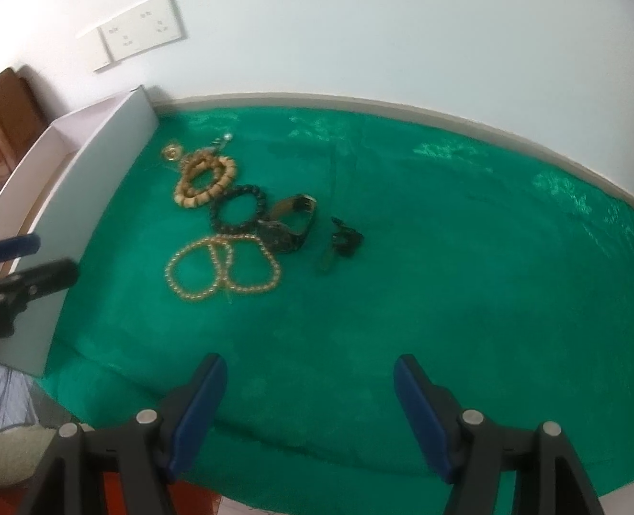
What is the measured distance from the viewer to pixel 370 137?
38.3cm

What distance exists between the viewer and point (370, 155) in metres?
0.378

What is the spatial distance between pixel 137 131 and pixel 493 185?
572 mm

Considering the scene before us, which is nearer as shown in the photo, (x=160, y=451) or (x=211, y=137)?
(x=160, y=451)

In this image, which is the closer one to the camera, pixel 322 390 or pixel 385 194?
pixel 322 390

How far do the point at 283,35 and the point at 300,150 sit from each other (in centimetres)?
17.5

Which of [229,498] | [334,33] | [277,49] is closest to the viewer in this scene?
[229,498]

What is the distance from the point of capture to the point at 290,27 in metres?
0.308

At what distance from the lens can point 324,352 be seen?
0.256 meters

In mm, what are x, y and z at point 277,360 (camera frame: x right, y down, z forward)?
(-36, 93, 253)

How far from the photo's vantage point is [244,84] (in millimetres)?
401

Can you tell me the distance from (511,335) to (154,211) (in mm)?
460

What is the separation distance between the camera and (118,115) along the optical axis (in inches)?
13.98

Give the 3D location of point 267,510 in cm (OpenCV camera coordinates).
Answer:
(-4.2, 22.0, 18.4)

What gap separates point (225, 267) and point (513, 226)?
1.159 feet

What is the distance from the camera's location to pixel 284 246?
11.90 inches

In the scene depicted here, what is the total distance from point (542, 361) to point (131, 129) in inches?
26.33

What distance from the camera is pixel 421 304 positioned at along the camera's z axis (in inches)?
10.79

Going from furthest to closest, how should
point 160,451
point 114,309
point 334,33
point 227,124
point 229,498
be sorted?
point 227,124 > point 334,33 > point 114,309 > point 229,498 > point 160,451

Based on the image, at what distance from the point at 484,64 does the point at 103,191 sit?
57.6cm

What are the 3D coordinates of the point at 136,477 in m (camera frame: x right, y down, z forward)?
(-0.042, 0.050, 0.044)

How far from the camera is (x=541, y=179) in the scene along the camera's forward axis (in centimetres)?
34.2

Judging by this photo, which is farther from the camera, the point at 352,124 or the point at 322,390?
the point at 352,124
